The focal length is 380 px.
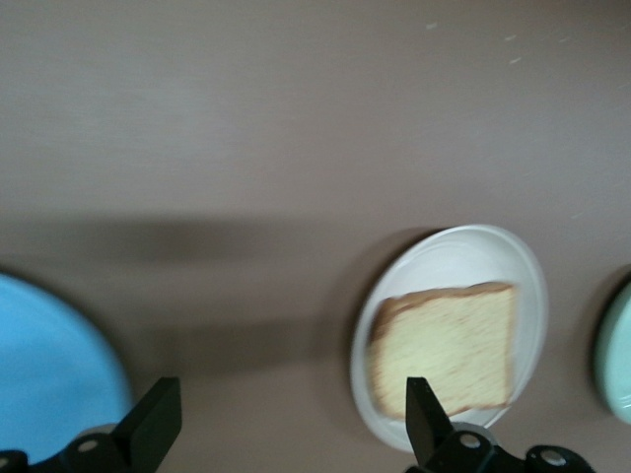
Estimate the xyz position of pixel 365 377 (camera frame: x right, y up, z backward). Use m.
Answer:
(0.038, -0.114, -0.316)

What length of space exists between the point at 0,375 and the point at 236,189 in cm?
17.6

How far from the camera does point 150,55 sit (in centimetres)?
23.0

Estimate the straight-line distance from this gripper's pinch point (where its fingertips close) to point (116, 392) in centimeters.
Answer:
13.4

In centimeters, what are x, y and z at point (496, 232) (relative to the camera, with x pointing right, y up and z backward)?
(15.3, 0.8, -32.7)

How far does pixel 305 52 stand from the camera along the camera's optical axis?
26.6 centimetres

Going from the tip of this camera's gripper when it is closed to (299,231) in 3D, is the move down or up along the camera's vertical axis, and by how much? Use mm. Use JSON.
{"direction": "up", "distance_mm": 70}

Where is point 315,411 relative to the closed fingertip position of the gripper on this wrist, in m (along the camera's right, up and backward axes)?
(0.007, -0.078, -0.150)

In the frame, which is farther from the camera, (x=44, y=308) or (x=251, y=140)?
(x=251, y=140)

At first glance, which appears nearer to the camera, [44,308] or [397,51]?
[44,308]

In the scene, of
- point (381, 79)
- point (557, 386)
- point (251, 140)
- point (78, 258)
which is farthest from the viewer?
point (557, 386)

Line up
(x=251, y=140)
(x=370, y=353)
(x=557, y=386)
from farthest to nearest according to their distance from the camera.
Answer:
1. (x=557, y=386)
2. (x=370, y=353)
3. (x=251, y=140)

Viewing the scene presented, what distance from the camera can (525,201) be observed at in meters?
0.371

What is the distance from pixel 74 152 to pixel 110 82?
0.153 feet

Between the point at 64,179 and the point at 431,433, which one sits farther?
the point at 64,179

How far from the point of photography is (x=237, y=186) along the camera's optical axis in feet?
0.861

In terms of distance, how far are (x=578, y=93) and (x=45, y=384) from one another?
50.5 centimetres

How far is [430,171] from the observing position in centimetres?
32.2

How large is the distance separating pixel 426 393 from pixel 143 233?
19.5cm

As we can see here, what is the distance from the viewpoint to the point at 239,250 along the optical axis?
270 millimetres

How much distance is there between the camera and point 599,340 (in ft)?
1.451

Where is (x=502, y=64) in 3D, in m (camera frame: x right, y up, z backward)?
(0.162, 0.156, -0.334)

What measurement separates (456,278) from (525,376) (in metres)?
0.130

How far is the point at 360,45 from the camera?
11.08 inches

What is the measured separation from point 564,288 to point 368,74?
0.319 meters

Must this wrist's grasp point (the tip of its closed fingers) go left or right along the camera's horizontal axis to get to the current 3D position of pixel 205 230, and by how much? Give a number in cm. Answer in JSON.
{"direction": "left", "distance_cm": 6.6}

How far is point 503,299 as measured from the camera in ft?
1.184
